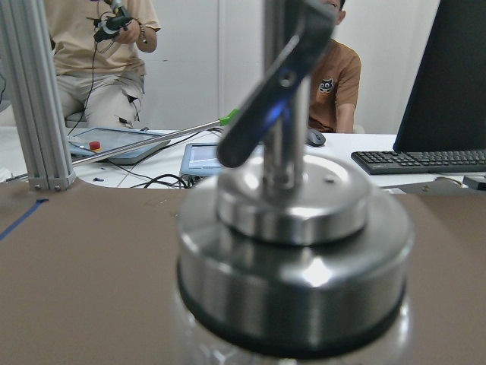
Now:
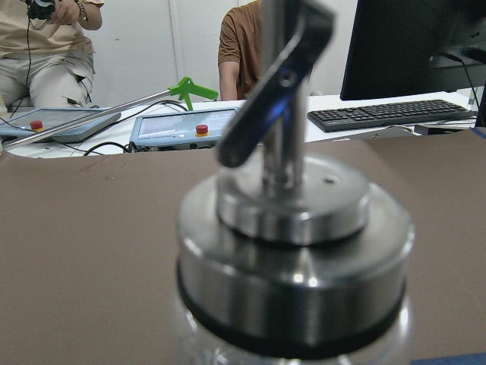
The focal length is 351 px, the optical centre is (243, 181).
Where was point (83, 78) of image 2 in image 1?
[134, 99]
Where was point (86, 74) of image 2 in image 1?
[137, 95]
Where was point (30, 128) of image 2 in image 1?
[89, 148]
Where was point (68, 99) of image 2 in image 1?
[120, 119]
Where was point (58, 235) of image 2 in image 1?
[133, 271]
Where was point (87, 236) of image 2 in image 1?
[159, 275]
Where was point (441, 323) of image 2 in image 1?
out of view
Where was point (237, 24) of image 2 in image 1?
hidden
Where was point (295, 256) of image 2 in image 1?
moved
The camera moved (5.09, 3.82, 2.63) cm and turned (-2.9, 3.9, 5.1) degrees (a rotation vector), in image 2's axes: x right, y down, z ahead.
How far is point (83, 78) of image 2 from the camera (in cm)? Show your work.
In image 1: (134, 99)
Lens distortion: small
With the camera's turn undone = (134, 99) rotated by (2.9, -3.9, -5.1) degrees = (98, 89)
Disparity in x = 98 - 83 = 15 px
Pixels from centre = 98 - 243 = -145 px
Depth = (focal length · move right - pixels from centre · move ahead) / disparity = (351 · 5.09 - (-145) · 2.63) / 15 = (1786.59 - (-381.35)) / 15 = 2167.94 / 15 = 144.5 cm
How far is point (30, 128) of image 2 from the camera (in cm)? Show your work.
In image 1: (89, 148)
Lens distortion: small
With the camera's turn undone = (89, 148) rotated by (2.9, -3.9, -5.1) degrees = (55, 144)
Disparity in x = 55 - 30 = 25 px
Pixels from centre = 55 - 243 = -188 px
Depth = (focal length · move right - pixels from centre · move ahead) / disparity = (351 · 5.09 - (-188) · 2.63) / 25 = (1786.59 - (-494.44)) / 25 = 2281.03 / 25 = 91.2 cm
